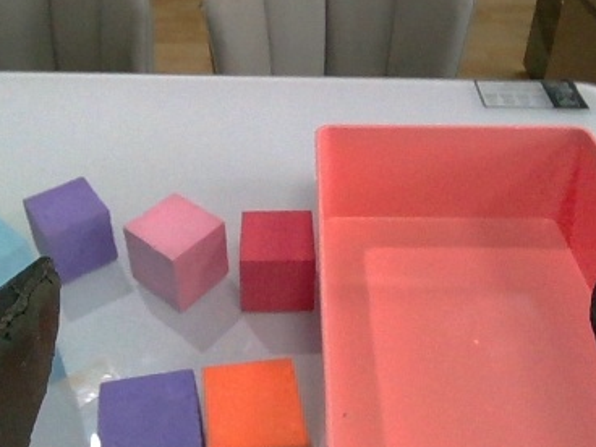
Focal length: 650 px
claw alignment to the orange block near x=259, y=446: Left: 16 mm, then down: 276 mm
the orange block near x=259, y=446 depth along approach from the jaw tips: 163 mm
